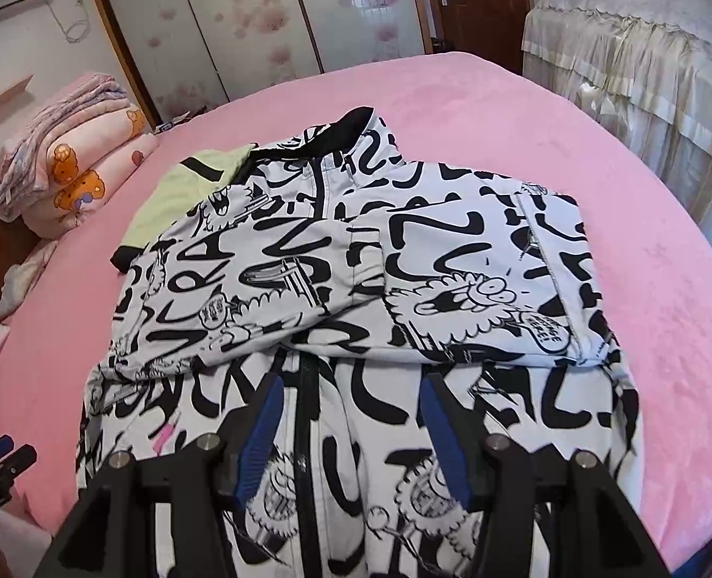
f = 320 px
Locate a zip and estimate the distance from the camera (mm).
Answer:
(306, 459), 206 mm
